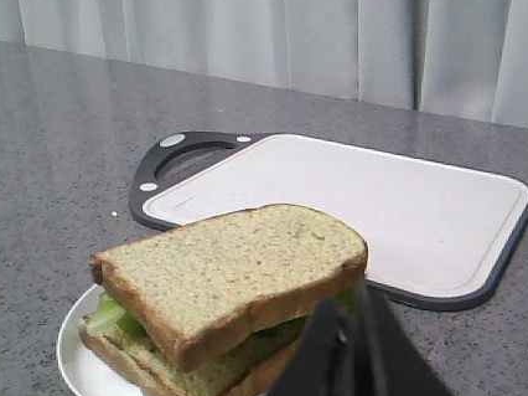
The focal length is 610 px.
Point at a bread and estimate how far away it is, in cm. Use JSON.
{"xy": [211, 281], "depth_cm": 32.9}
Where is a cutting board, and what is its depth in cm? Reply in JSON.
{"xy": [439, 225], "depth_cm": 51.4}
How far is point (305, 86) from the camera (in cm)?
90.0
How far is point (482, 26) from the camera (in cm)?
76.7
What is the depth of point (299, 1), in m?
0.851
